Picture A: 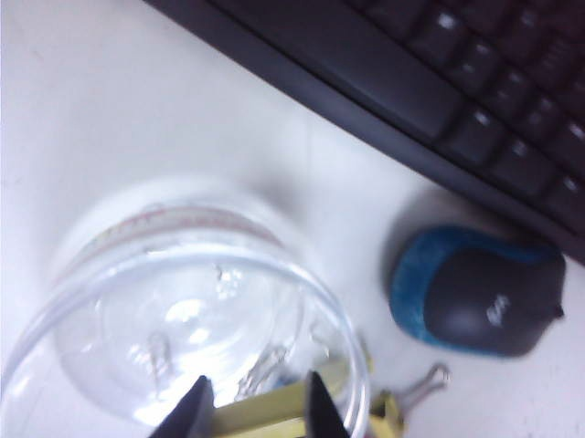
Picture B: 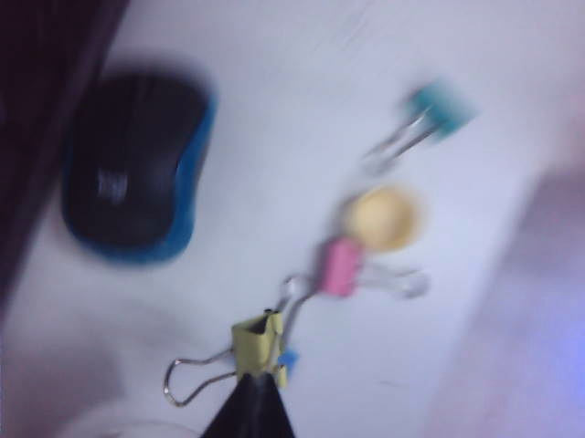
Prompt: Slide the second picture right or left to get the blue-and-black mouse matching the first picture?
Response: right

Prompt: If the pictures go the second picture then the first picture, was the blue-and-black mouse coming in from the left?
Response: yes

